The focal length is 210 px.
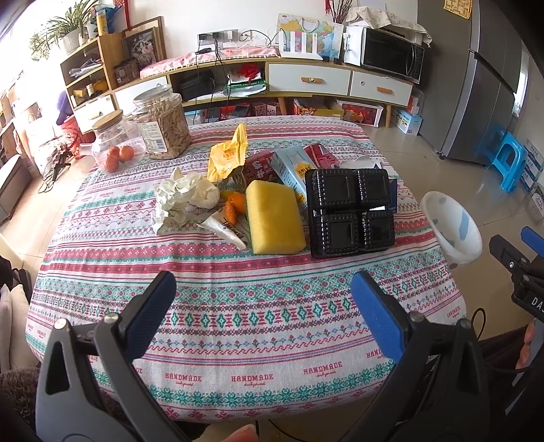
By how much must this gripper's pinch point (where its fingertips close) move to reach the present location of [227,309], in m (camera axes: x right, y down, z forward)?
(-0.040, 0.072, 0.083)

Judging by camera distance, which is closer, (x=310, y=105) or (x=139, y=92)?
(x=139, y=92)

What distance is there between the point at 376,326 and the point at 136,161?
1.696ft

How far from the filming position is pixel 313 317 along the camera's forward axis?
205 millimetres

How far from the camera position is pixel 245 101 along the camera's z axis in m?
1.129

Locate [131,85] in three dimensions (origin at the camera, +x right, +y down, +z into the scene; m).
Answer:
(-0.749, -0.733, 0.850)

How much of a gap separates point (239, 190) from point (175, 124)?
8.73 inches

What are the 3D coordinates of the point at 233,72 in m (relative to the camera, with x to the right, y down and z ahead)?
(-0.170, -0.823, 1.007)

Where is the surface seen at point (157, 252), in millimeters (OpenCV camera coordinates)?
(-146, 52, 260)

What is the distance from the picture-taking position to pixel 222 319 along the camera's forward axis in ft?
0.676

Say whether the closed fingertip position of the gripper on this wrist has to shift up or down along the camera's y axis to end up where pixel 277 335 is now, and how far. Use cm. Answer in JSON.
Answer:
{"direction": "down", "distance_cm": 9.1}

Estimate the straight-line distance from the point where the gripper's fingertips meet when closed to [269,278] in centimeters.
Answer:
11.7

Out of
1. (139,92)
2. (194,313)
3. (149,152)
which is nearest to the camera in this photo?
(194,313)

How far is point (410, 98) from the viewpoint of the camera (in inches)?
40.71

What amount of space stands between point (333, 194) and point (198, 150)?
12.14 inches

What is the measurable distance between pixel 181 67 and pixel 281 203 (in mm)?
1098

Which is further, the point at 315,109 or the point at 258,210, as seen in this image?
the point at 315,109

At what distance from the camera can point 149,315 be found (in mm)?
78

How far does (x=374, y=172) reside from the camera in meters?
0.234

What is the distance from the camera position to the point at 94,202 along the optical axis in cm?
33.6

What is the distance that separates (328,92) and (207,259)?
3.823ft

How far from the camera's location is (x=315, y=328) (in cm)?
19.5

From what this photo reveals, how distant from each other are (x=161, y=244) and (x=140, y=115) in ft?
0.886

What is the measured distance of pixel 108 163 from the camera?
0.385 meters

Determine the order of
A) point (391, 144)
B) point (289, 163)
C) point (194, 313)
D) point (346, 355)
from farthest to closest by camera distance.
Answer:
point (391, 144), point (289, 163), point (194, 313), point (346, 355)

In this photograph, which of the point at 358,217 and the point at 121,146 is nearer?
the point at 358,217

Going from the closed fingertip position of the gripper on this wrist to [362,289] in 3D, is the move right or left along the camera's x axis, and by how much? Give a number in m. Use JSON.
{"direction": "right", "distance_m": 0.054}
